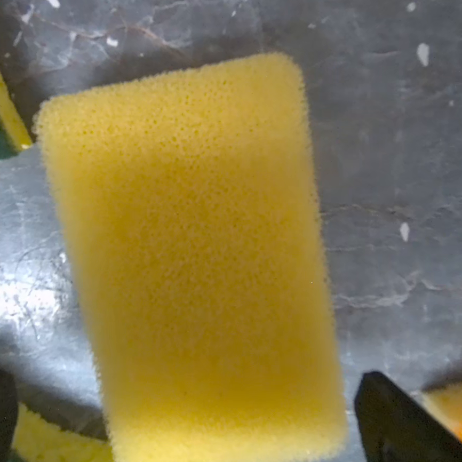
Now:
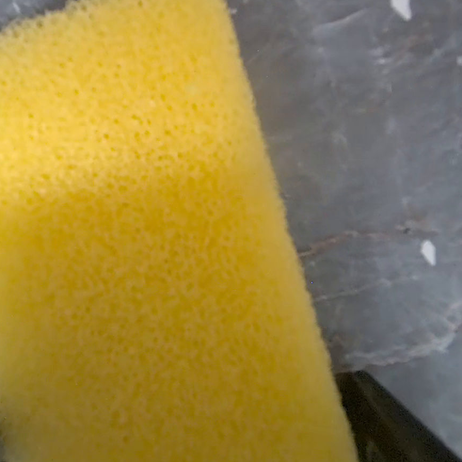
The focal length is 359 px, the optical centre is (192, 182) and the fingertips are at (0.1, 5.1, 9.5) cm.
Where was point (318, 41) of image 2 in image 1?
[365, 64]
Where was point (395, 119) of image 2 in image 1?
[402, 132]
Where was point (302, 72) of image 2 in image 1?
[349, 82]
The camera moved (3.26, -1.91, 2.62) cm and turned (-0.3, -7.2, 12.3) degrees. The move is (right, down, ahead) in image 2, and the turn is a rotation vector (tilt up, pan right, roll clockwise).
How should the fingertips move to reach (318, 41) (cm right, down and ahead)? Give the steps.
Match in image 1: (365, 64)
Lens distortion: small
Corrected for the turn = (365, 64) rotated by (0.3, 7.2, -12.3) degrees = (392, 12)
Disparity in x = 392 − 318 = 74 px
Pixels from centre = 392 − 192 = 200 px
Depth = (focal length × move right − pixels from centre × move ahead) ÷ disparity = (359 × 3.26 − 200 × 2.62) ÷ 74 = (1170.34 − 524) ÷ 74 = 646.34 ÷ 74 = 8.7 cm
Right of the camera ≈ 3.1 cm
Down from the camera ≈ -3.2 cm
Offset = (right, down, depth) − fingertips = (3.1, -3.2, 8.7) − (0.1, 5.1, 9.5) = (3.0, -8.3, -0.8) cm
Would closing now pinch that exact spot? no
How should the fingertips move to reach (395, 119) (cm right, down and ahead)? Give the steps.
Match in image 1: (402, 132)
Lens distortion: small
Corrected for the turn = (402, 132) rotated by (0.3, 7.2, -12.3) degrees = (450, 73)
Disparity in x = 450 − 395 = 55 px
Pixels from centre = 450 − 192 = 258 px
Depth = (focal length × move right − pixels from centre × move ahead) ÷ disparity = (359 × 3.26 − 258 × 2.62) ÷ 55 = (1170.34 − 675.96) ÷ 55 = 494.38 ÷ 55 = 9.0 cm
Right of the camera = (x − centre x) × depth ÷ focal length = (395 − 192) × 9.0 ÷ 359 = 5.1 cm
Down from the camera = (y − centre y) × depth ÷ focal length = (119 − 182) × 9.0 ÷ 359 = -1.6 cm
Offset = (right, down, depth) − fingertips = (5.1, -1.6, 9.0) − (0.1, 5.1, 9.5) = (5.0, -6.7, -0.5) cm
Would closing now pinch that exact spot? no
